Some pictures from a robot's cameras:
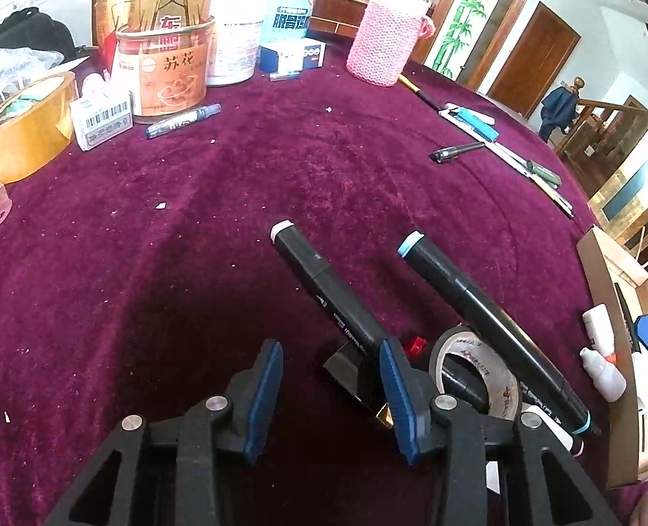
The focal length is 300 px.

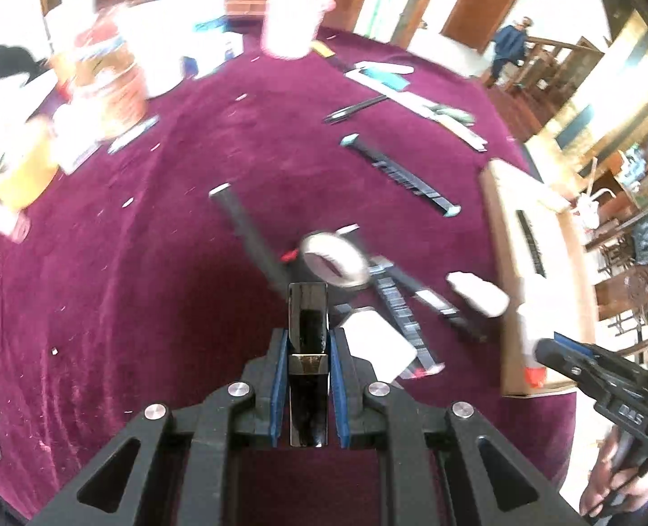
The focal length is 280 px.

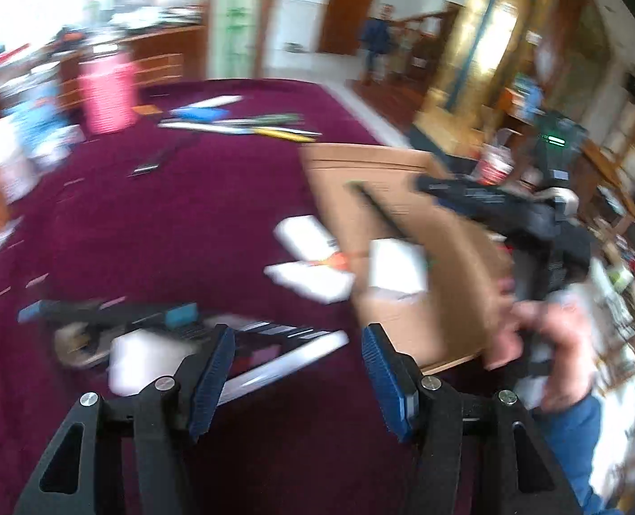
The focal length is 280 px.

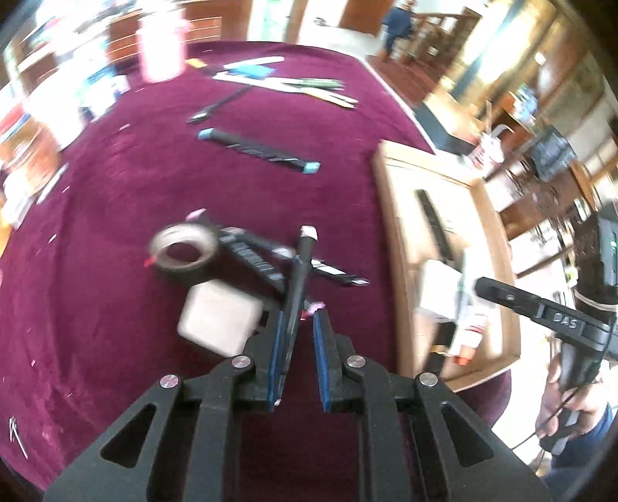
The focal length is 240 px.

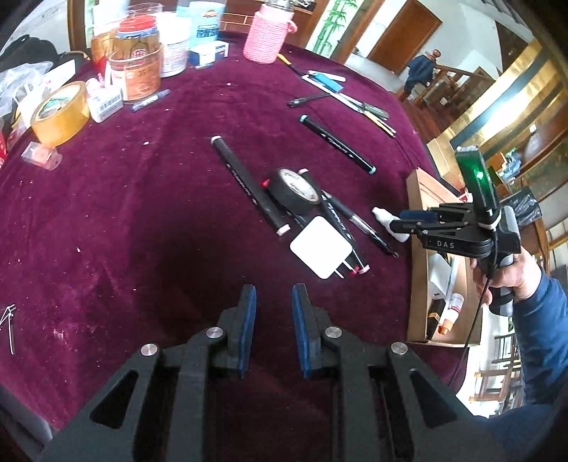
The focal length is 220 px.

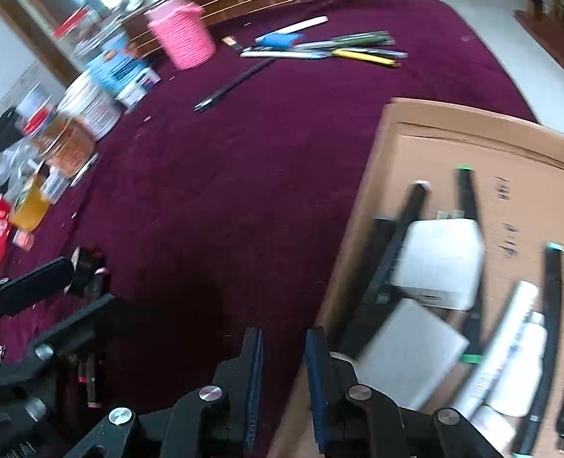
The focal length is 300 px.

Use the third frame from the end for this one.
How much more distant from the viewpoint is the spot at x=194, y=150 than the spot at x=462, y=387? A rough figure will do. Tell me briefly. Around 82 mm, I think.
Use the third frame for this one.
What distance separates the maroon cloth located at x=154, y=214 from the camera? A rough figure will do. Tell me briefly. About 274 mm.
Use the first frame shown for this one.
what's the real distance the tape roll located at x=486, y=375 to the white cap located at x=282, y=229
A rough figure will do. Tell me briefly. 130 mm
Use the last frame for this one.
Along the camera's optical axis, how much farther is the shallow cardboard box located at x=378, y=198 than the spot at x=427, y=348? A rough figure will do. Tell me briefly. Estimated 78 mm.
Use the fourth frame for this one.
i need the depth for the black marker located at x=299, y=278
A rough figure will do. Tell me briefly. 188 mm from the camera.
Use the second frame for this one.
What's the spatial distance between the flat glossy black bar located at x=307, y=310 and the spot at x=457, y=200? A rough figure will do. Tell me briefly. That's roughly 280 mm.
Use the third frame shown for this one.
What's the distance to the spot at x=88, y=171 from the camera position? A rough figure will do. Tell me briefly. Its depth is about 287 mm.
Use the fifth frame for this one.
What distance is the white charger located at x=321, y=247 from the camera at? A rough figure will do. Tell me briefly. 213 mm, roughly.
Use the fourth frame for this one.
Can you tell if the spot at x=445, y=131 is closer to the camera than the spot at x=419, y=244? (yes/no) No.
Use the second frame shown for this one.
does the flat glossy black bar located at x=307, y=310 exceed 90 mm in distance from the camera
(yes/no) Yes.
